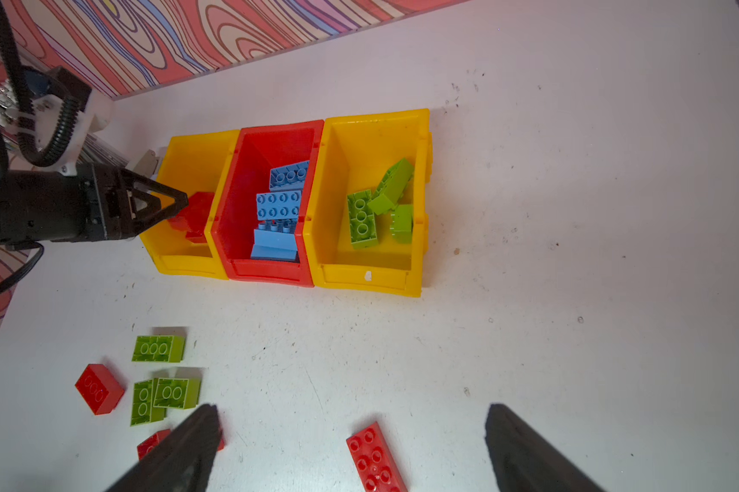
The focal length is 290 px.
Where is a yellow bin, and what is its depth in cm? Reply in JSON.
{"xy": [363, 145], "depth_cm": 35.6}
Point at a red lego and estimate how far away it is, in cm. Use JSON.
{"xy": [372, 456], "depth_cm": 26.9}
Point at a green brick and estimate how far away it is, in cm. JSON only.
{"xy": [157, 349], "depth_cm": 38.1}
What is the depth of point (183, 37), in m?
0.560
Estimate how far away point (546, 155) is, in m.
0.333
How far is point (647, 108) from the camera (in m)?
0.317
